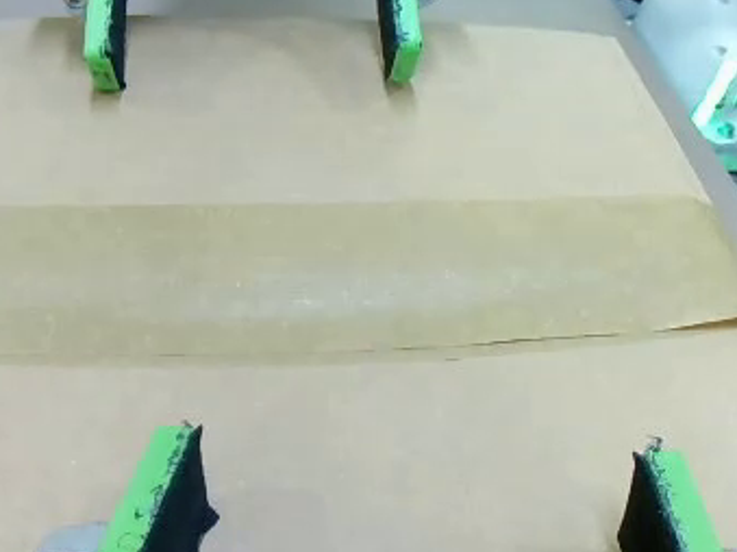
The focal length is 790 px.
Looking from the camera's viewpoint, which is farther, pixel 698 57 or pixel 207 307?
pixel 698 57

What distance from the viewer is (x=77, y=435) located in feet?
0.495

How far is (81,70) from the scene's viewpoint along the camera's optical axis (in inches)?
9.24

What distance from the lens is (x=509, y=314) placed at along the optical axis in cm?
18.9

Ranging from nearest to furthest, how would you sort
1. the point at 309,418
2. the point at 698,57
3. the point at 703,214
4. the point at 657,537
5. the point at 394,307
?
the point at 657,537
the point at 309,418
the point at 394,307
the point at 703,214
the point at 698,57

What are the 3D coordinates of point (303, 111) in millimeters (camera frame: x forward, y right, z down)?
(232, -19, -49)

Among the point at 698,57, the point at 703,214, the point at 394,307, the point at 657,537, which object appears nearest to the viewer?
the point at 657,537

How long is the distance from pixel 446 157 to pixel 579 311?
0.062 m

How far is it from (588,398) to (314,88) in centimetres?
12.9

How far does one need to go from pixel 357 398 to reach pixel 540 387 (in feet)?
0.132

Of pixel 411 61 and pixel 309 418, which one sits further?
pixel 411 61

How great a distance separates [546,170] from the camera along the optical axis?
0.226 meters

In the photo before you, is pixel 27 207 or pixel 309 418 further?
pixel 27 207

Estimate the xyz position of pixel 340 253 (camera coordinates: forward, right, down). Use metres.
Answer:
(0.197, -0.007, -0.006)

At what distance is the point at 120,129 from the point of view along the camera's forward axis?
0.219 meters

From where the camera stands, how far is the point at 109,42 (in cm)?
21.7

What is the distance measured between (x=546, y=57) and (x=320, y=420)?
0.552 feet

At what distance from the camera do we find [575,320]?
0.189 meters

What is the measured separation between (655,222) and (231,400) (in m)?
0.130

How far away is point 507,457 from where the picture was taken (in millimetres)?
156

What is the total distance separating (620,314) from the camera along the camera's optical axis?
193 millimetres

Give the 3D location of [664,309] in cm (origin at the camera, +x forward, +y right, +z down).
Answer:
(19.5, 7.7, 0.9)

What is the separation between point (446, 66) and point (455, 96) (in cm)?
1.6
